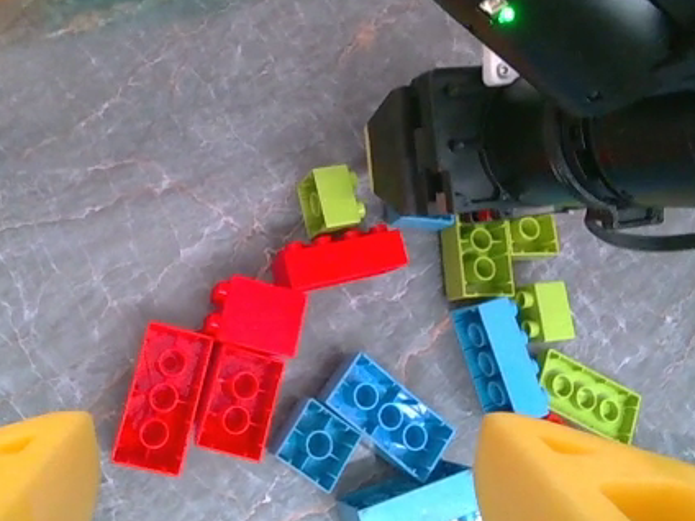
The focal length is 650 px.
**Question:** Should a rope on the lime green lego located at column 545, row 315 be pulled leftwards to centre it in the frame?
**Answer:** yes

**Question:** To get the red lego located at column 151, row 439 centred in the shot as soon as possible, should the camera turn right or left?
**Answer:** left

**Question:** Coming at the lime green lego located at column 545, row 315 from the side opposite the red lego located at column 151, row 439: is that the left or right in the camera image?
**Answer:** right

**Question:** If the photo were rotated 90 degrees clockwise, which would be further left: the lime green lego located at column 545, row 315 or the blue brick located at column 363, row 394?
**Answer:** the blue brick

